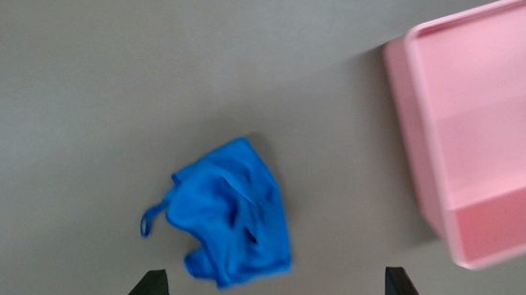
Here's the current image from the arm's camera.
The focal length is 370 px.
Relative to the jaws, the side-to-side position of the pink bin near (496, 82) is 24 centimetres to the right.
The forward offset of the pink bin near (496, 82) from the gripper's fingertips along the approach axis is 28 centimetres.
